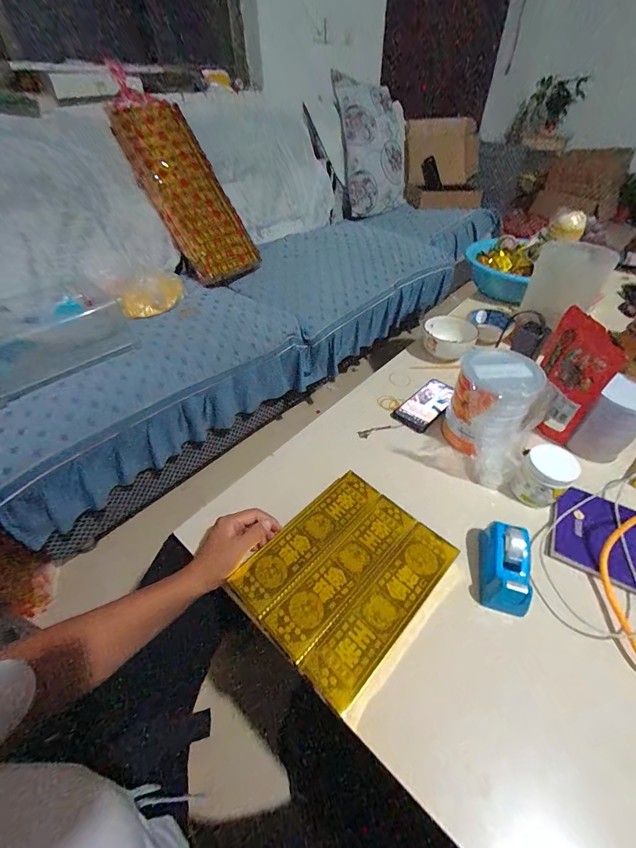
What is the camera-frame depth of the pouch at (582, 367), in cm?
64.5
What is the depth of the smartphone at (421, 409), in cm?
75.4
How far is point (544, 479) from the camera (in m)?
0.528
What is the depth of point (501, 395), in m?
0.570
